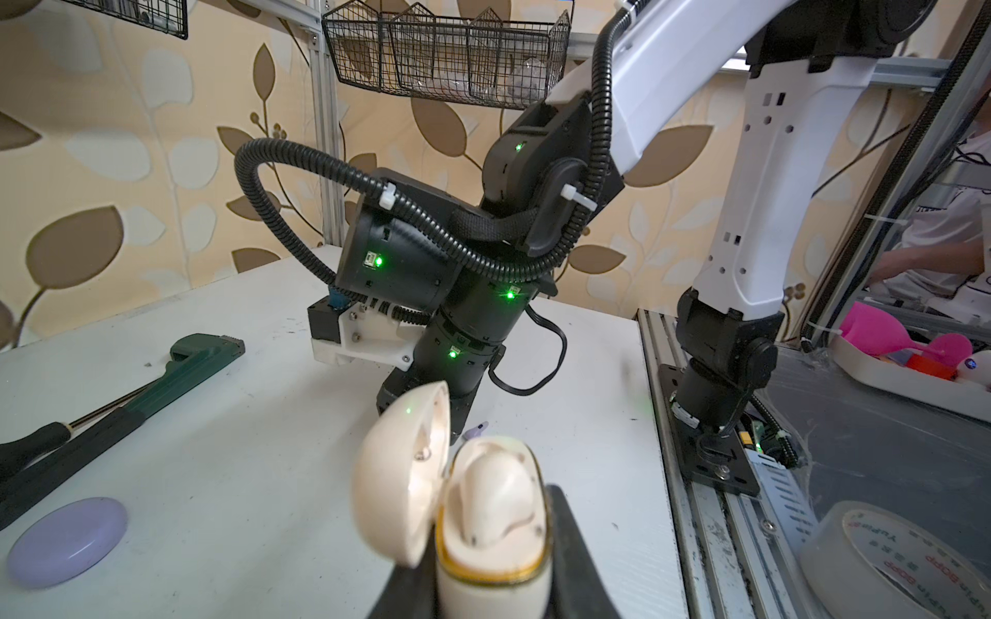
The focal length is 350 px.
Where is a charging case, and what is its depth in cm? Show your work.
Location: (483, 506)
Opposite edges: (373, 425), (549, 591)
Span in pixels = √((549 − 373)² + (591 − 425)²) = 242 px
Physical span ≈ 4.7 cm
Depth = focal length × physical span / span in pixels = 350 × 4.7 / 242 = 6.8 cm
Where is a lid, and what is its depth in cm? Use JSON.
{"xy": [397, 478], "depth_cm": 6.8}
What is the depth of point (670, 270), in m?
0.67
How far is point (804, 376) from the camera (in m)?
0.54
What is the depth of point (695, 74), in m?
0.21
